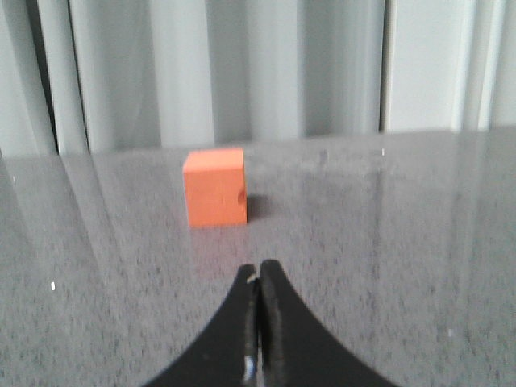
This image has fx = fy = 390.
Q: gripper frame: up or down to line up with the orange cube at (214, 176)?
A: down
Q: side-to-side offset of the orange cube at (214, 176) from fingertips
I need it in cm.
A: left: 4 centimetres
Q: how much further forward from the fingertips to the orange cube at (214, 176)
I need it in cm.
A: approx. 27 centimetres
